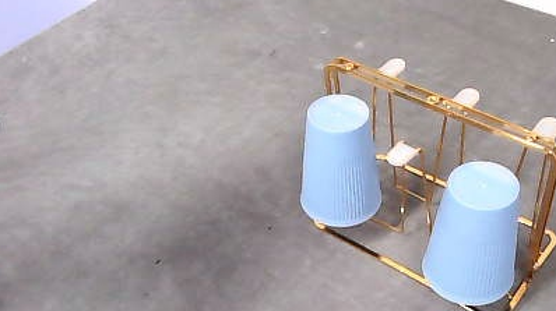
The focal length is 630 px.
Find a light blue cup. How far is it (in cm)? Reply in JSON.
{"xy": [341, 181], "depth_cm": 54.7}
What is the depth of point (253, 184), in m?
0.710
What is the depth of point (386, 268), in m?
0.625
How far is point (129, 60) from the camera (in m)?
0.868
